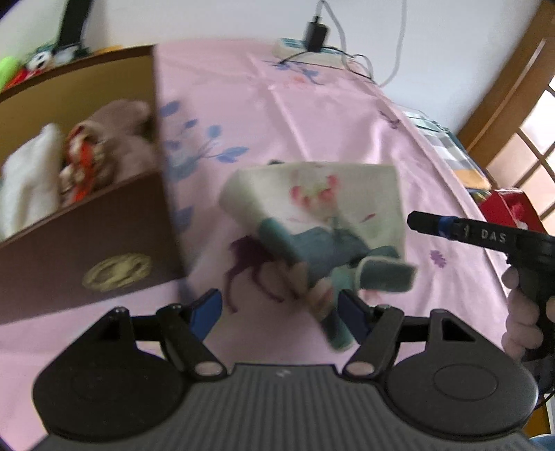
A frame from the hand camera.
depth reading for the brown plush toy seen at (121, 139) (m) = 0.185
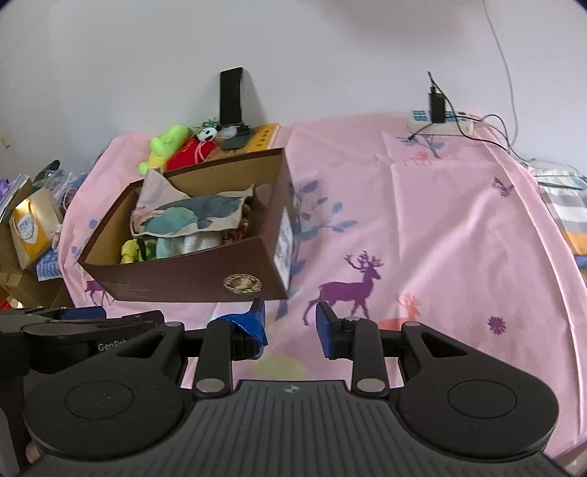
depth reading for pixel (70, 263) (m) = 0.547
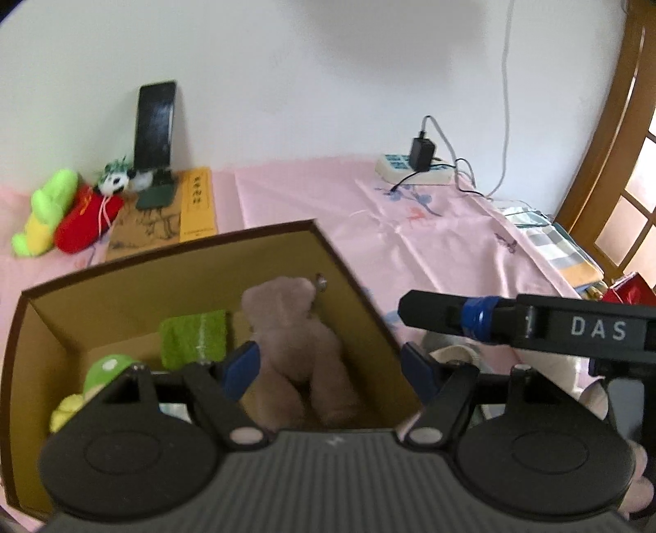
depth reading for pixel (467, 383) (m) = 0.082
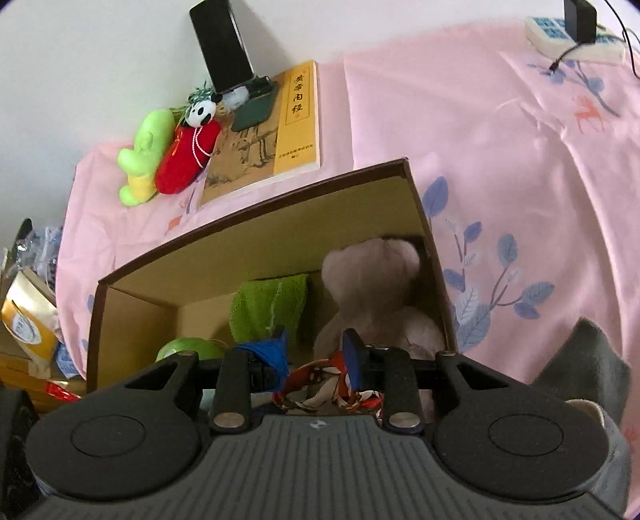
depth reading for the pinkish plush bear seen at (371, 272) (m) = 0.190
